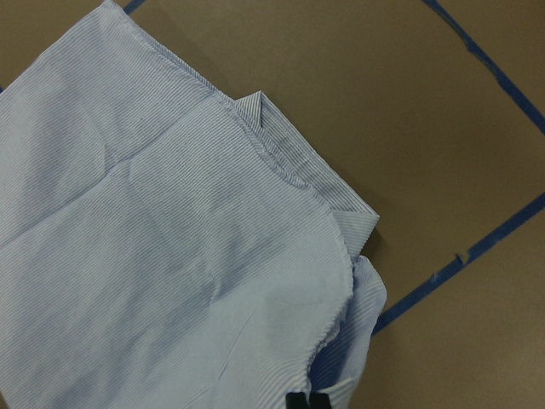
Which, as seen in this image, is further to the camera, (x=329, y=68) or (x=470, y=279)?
(x=329, y=68)

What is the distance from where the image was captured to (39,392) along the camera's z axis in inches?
13.81

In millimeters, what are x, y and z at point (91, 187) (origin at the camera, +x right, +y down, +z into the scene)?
(-174, -16, 378)

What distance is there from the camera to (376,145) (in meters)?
0.358

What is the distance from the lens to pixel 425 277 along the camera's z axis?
1.116ft

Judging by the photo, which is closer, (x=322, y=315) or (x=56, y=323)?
(x=322, y=315)

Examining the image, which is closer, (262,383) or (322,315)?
(262,383)

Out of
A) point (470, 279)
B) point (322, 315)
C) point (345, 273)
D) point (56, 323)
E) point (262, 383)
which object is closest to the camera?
point (262, 383)

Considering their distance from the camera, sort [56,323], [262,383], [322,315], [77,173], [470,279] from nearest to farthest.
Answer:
[262,383]
[322,315]
[470,279]
[56,323]
[77,173]

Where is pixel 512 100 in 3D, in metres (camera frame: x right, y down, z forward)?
(0.209, -0.090, 0.344)

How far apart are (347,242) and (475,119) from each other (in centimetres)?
16.1

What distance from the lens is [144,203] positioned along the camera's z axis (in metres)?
0.360

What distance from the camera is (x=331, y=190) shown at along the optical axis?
0.344m

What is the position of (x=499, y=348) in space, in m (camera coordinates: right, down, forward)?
(0.187, 0.120, 0.326)

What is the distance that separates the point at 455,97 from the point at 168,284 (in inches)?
11.97

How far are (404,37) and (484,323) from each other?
0.263m

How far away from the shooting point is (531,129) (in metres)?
0.340

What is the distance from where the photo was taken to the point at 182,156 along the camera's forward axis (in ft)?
1.173

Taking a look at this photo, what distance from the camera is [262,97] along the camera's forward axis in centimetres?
36.7

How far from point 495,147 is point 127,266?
1.119 feet

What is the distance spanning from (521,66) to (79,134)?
0.415m

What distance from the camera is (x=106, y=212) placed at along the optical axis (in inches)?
14.60

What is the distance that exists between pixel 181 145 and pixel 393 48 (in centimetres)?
21.5
